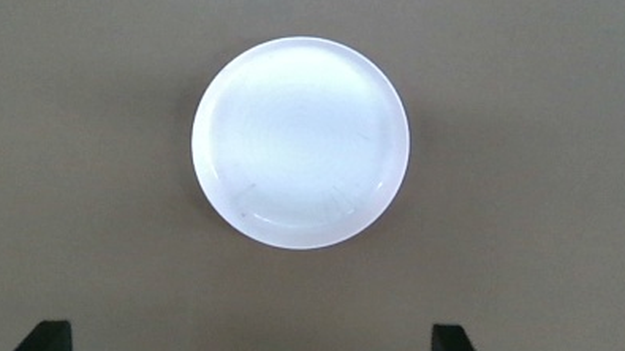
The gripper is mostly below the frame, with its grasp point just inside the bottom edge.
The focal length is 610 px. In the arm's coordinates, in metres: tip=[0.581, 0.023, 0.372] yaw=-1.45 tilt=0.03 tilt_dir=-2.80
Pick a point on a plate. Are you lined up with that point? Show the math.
Plate: at (299, 128)
Spot straight below the gripper: (278, 123)
Offset right in the picture ~ 0.019 m
Offset up in the picture ~ -0.005 m
Picture right, in the arm's axes = (cos(yaw), sin(yaw)) = (cos(-1.45), sin(-1.45)) = (0.121, -0.993)
Picture up, in the arm's axes = (-sin(yaw), cos(yaw)) = (0.993, 0.121)
Move = offset right * picture right + offset up * picture up = 0.019 * (0.121, -0.993) + (-0.005) * (0.993, 0.121) = (-0.003, -0.019) m
Target = tip + move = (0.581, 0.023) + (-0.003, -0.019) = (0.578, 0.004) m
Distance to move = sqrt((-0.003)**2 + (-0.019)**2) = 0.019 m
Lined up (within 0.02 m)? 0.019 < 0.02, so yes
